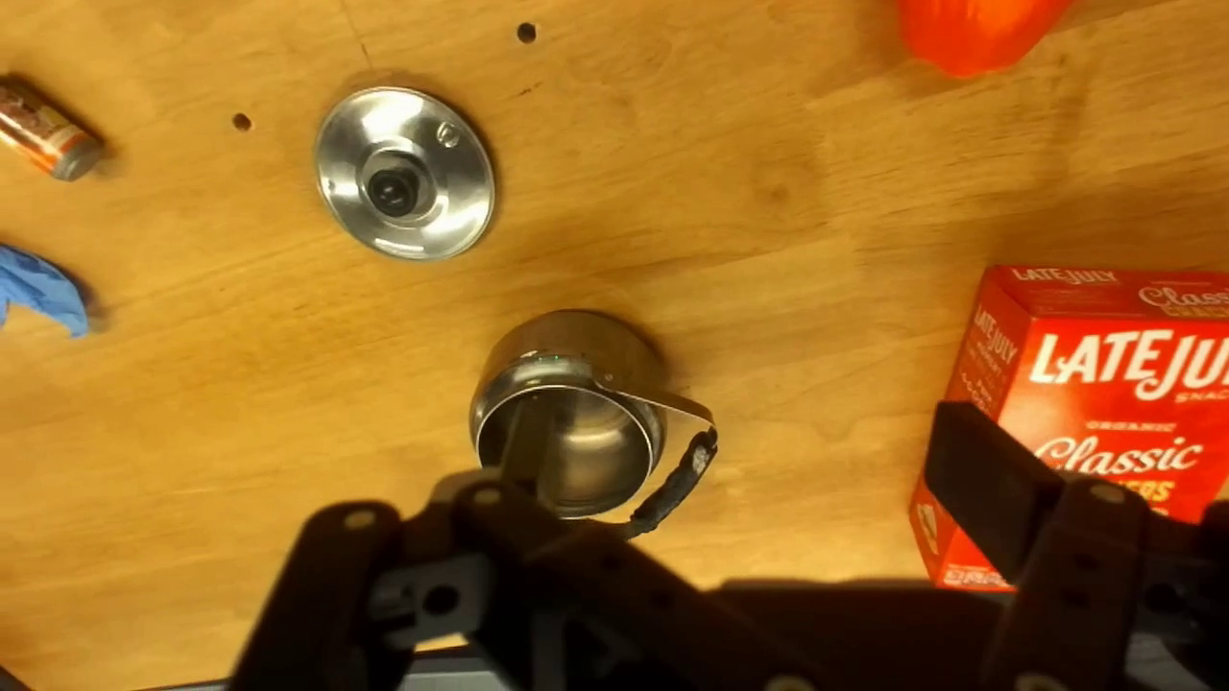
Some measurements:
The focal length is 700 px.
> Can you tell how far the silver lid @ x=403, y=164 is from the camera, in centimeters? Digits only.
35.8
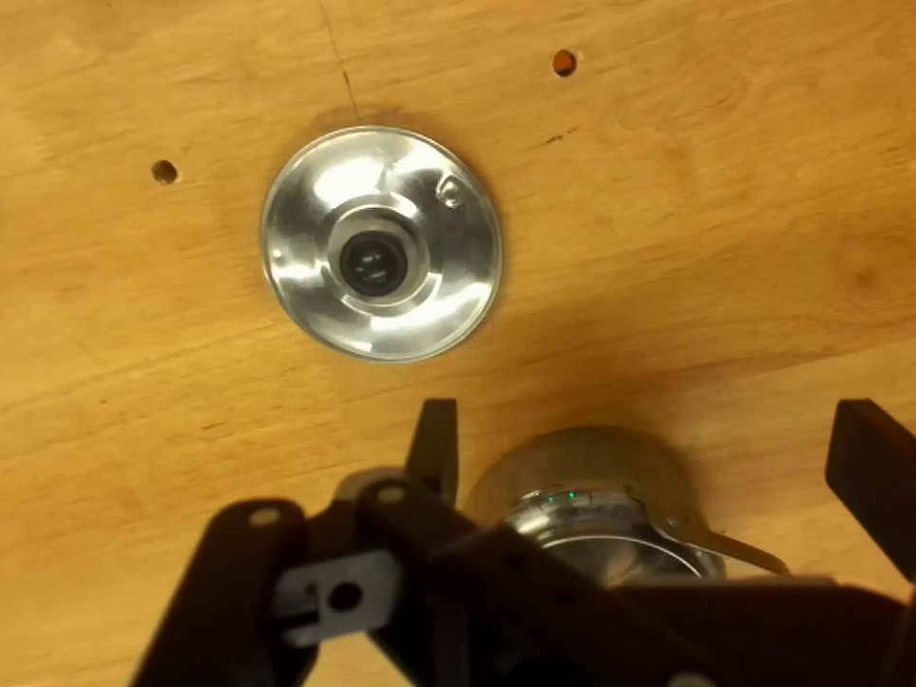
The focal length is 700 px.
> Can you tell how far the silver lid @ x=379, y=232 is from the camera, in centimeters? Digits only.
25.7
